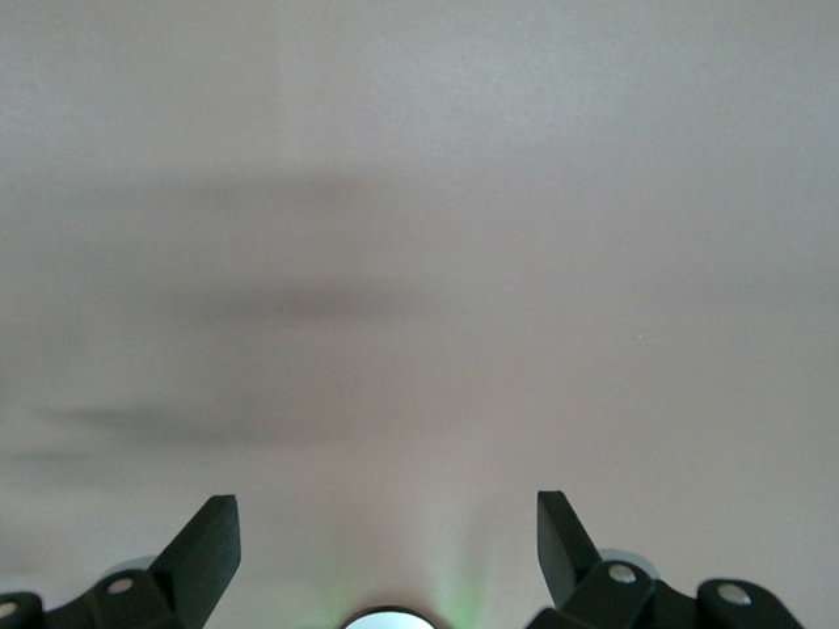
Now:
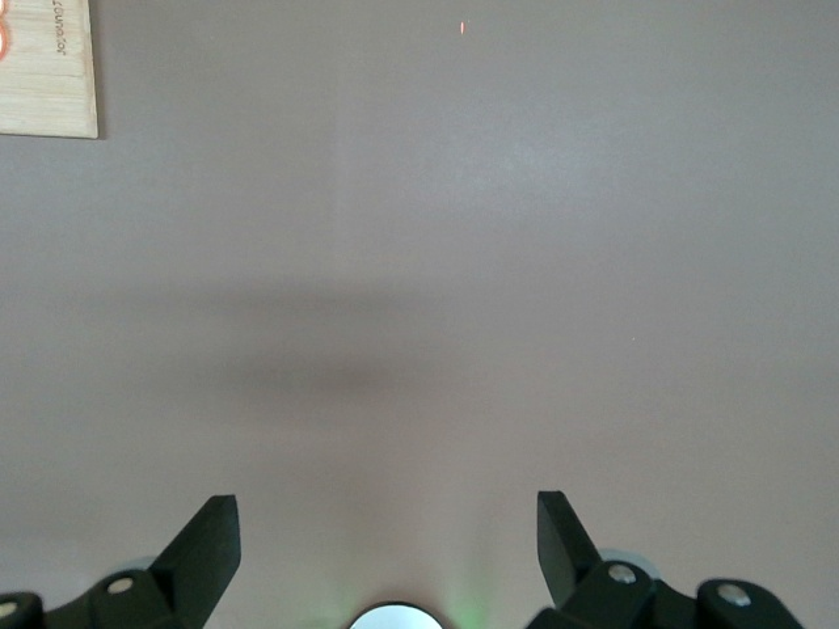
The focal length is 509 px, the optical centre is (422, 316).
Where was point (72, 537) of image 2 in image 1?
[31, 565]
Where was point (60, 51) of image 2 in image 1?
out of view
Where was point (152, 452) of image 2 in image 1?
[108, 477]
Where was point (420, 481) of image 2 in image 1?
[407, 493]
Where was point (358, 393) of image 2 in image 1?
[334, 407]
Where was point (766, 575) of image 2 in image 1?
[766, 563]
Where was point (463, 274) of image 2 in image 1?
[450, 273]
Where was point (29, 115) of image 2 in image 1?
out of view
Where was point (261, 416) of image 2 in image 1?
[226, 435]
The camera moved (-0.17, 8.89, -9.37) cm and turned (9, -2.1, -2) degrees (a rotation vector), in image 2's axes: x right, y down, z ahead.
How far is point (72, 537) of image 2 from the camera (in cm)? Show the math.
Match in image 1: (31, 565)
Lens distortion: small
With the camera's turn undone = (31, 565) rotated by (-9, 2.1, 2) degrees = (15, 649)
Parallax in y = 649 - 537 = 112 px
Pixels from centre = 649 - 316 = 333 px
Depth = (focal length * move down - pixels from centre * move ahead) / parallax = (509 * 8.89 - 333 * (-9.37)) / 112 = (4525.01 - (-3120.21)) / 112 = 7645.22 / 112 = 68.3 cm
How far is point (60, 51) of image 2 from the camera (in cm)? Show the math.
Match in image 1: out of view, so can't triangulate
Estimated depth ~ 56.4 cm
